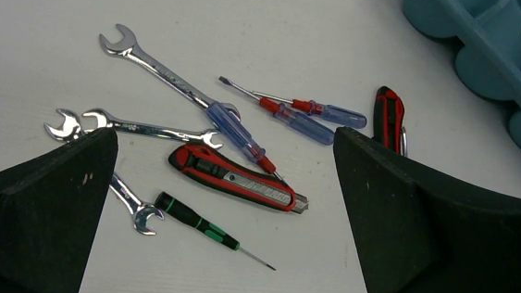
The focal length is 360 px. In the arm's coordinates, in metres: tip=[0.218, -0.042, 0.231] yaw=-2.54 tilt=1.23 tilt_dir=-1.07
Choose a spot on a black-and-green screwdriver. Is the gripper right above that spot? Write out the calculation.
Black-and-green screwdriver: pixel (199, 224)
Spot straight below the gripper: (167, 185)
Gap right in the picture ≈ 0.033 m
Gap up in the picture ≈ -0.038 m
Picture right, in the arm's axes = (cos(yaw), sin(yaw)) = (cos(-2.54), sin(-2.54)) = (-0.824, -0.566)
Picture up, in the arm's axes = (-sin(yaw), cos(yaw)) = (0.566, -0.824)
Move = gap right × picture right + gap up × picture up = 0.033 × (-0.824, -0.566) + (-0.038) × (0.566, -0.824) = (-0.049, 0.013) m
New position = tip + move = (0.218, -0.042) + (-0.049, 0.013) = (0.169, -0.029) m
Distance to move = √((-0.049)² + 0.013²) = 0.051 m
Lined up (within 0.02 m)? 0.051 ≥ 0.02, so no
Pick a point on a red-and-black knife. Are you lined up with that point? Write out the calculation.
Red-and-black knife: pixel (236, 178)
Spot straight below the gripper: (167, 185)
Gap right in the picture ≈ 0.070 m
Gap up in the picture ≈ 0.008 m
Picture right, in the arm's axes = (cos(yaw), sin(yaw)) = (cos(-2.54), sin(-2.54)) = (-0.824, -0.566)
Picture up, in the arm's axes = (-sin(yaw), cos(yaw)) = (0.566, -0.824)
Move = gap right × picture right + gap up × picture up = 0.070 × (-0.824, -0.566) + 0.008 × (0.566, -0.824) = (-0.053, -0.046) m
New position = tip + move = (0.218, -0.042) + (-0.053, -0.046) = (0.165, -0.088) m
Distance to move = √((-0.053)² + (-0.046)²) = 0.070 m
Lined up (within 0.02 m)? 0.070 ≥ 0.02, so no
